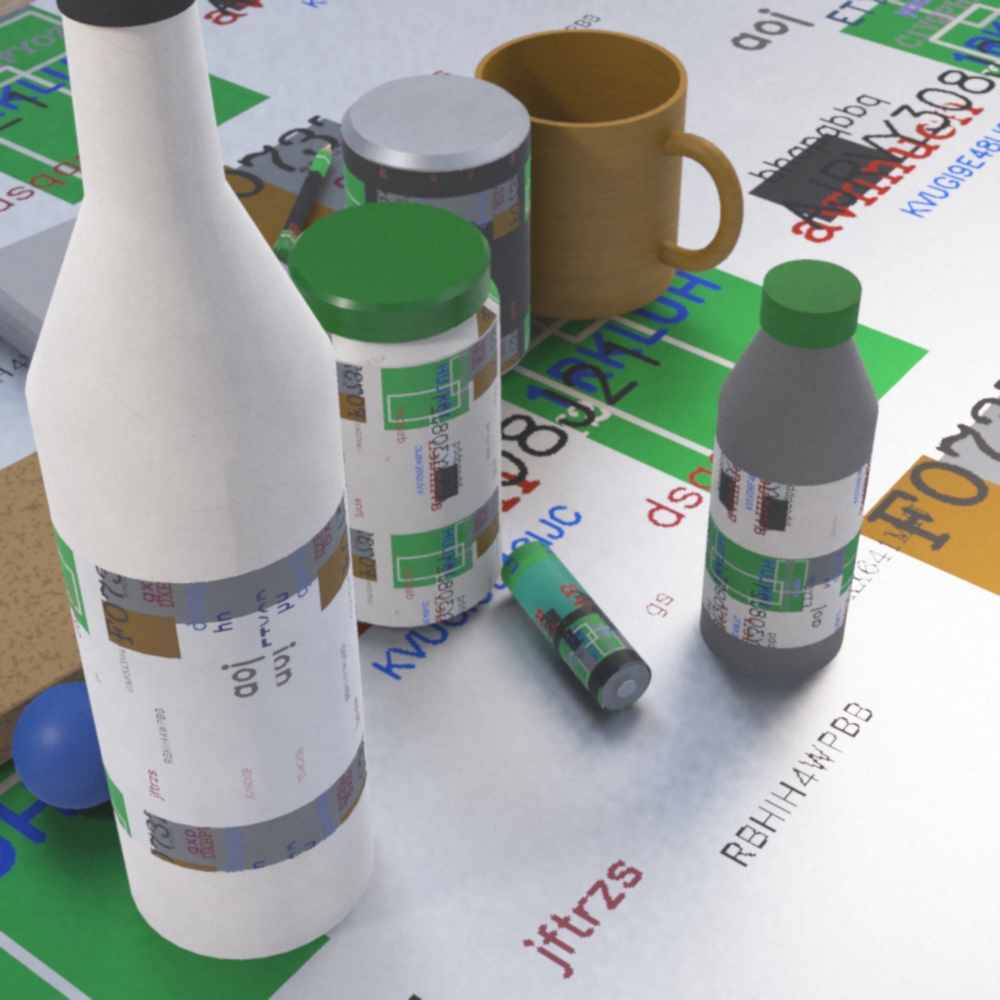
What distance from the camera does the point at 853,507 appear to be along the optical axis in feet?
1.94

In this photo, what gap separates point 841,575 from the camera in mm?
610

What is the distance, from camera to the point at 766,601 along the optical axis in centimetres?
61.0

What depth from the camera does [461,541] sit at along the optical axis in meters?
0.63

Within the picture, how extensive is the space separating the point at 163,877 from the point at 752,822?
185 mm

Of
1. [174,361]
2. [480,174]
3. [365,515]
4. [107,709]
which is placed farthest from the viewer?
[480,174]

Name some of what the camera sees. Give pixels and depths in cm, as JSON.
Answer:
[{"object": "jar", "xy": [412, 402], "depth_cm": 58.3}, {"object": "ball", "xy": [61, 749], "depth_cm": 56.3}]

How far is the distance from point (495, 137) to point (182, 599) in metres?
0.31

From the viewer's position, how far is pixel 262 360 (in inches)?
16.87

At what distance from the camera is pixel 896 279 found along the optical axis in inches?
32.44

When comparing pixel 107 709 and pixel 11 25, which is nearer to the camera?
pixel 107 709

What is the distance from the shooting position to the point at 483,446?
0.61m

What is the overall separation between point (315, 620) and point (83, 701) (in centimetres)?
12.9

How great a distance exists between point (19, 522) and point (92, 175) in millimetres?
283

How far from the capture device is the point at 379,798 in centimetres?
59.2

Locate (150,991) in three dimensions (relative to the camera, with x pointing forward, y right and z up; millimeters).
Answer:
(536, -102, -143)

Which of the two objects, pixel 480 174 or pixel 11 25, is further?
pixel 11 25

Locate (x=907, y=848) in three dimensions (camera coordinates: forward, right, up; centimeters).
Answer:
(57.4, 12.7, -10.9)
